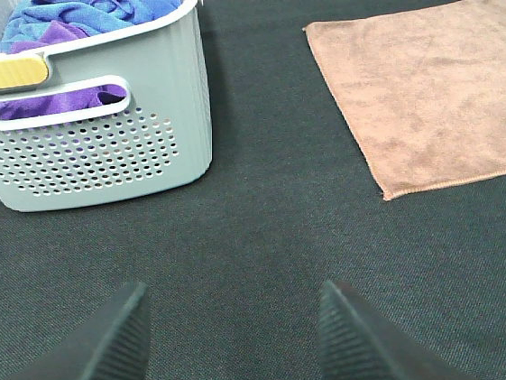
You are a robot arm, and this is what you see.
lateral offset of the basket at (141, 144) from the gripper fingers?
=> 79 millimeters to the left.
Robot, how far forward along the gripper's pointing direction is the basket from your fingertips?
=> 295 millimeters.
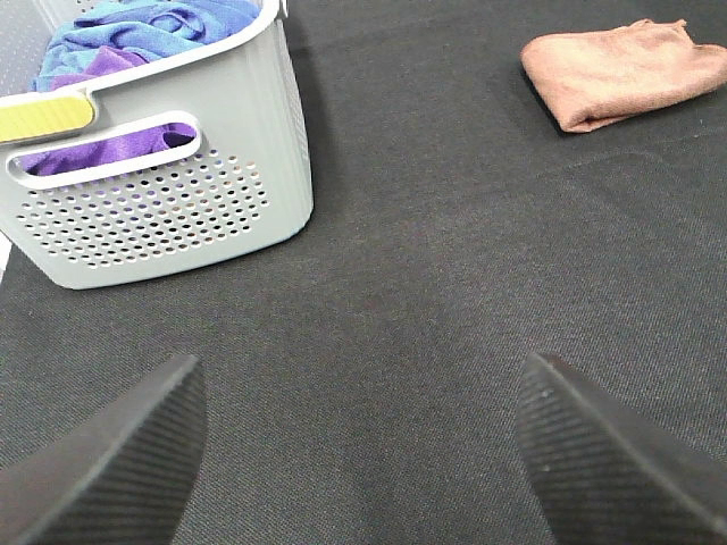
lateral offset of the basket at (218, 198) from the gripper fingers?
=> 100 millimeters to the left.
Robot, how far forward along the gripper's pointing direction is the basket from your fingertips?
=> 294 millimeters.
